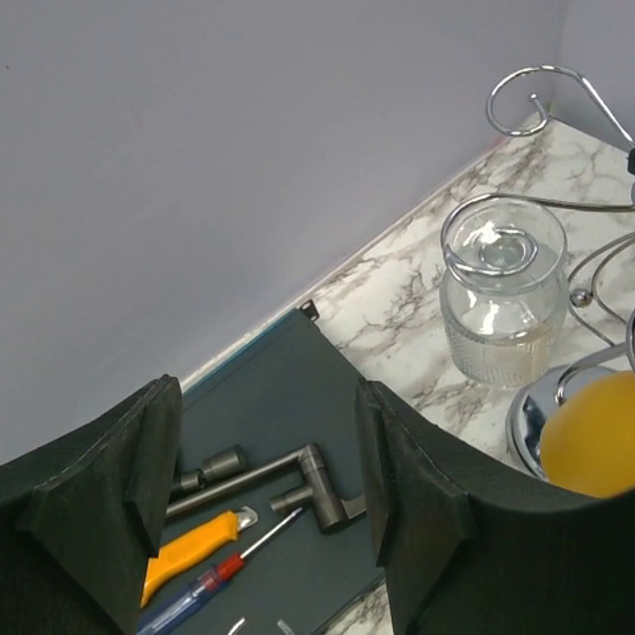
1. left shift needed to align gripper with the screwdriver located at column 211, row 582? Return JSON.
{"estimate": true}
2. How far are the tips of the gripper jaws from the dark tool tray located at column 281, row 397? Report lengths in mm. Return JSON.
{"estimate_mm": 432}
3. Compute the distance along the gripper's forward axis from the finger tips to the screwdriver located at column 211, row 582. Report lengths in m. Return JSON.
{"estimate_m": 0.042}
